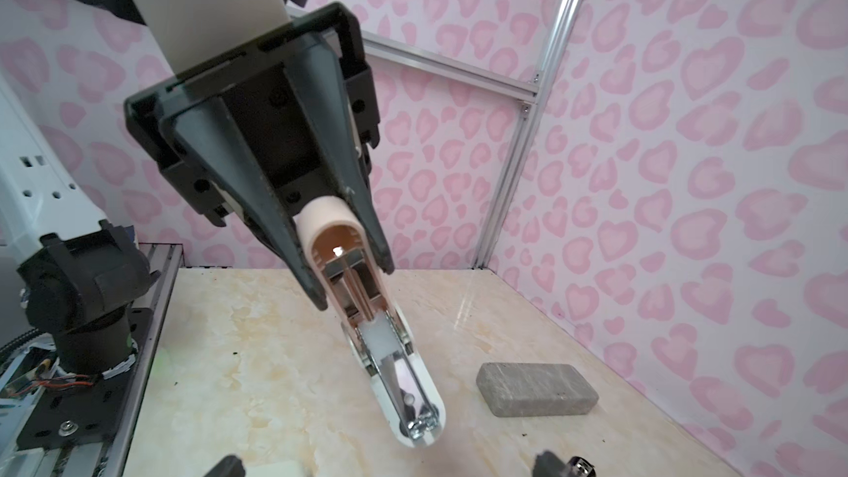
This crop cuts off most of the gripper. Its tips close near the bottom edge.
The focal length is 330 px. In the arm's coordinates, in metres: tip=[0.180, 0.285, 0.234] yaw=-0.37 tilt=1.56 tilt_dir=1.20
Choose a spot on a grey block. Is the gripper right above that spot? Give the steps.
Grey block: at (538, 388)
Spot straight below the gripper: below the picture
Gap right in the picture: about 0.249 m
Gap up in the picture: about 0.273 m
Picture right, in the arm's axes = (cos(yaw), sin(yaw)) = (cos(-0.37), sin(-0.37)) = (0.932, -0.362)
Picture up, in the arm's axes = (-sin(yaw), cos(yaw)) = (0.362, 0.932)
Move = gap right * picture right + gap up * picture up = 0.249 * (0.932, -0.362) + 0.273 * (0.362, 0.932) = (0.331, 0.164) m
New position = tip + move = (0.180, 0.285) + (0.331, 0.164) = (0.511, 0.449) m
Length of the move = sqrt(0.331^2 + 0.164^2) = 0.369 m
Lined up (within 0.02 m)? 0.369 >= 0.02, so no
